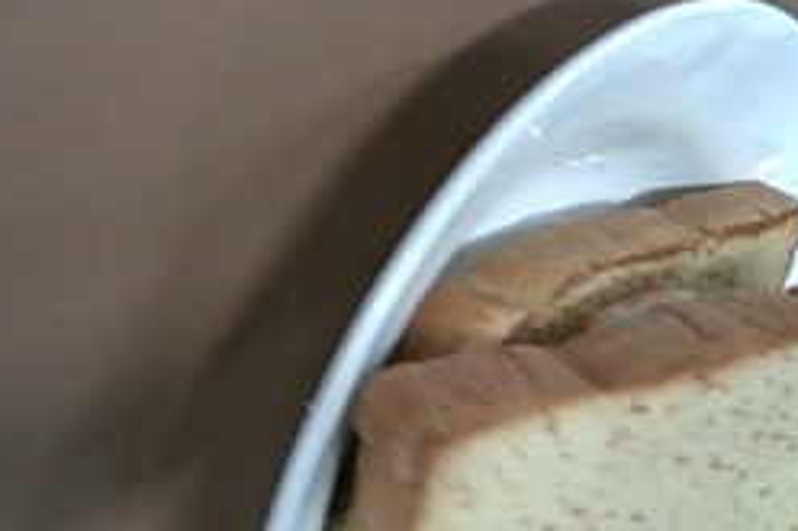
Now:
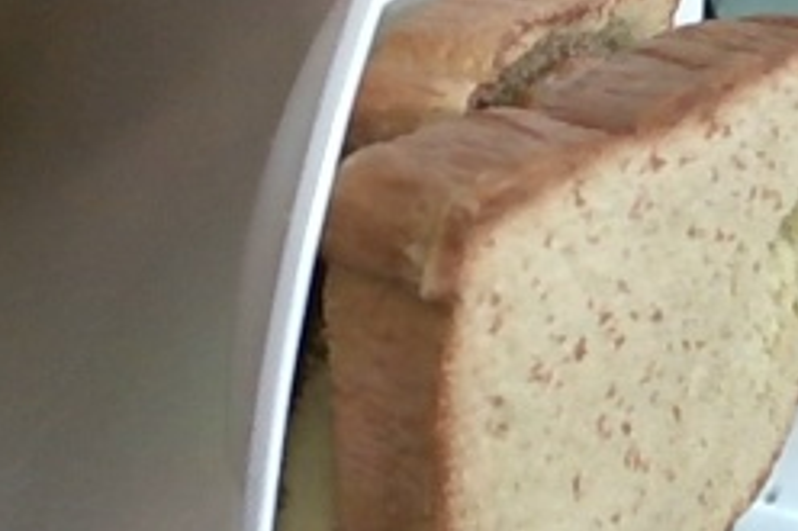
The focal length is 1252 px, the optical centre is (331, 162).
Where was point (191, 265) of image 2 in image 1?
hidden
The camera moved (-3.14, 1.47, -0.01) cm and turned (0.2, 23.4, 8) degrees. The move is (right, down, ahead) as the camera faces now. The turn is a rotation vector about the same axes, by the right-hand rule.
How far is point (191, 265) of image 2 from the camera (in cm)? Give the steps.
Match in image 1: hidden, so can't triangulate
Depth by eye ≈ 31.1 cm
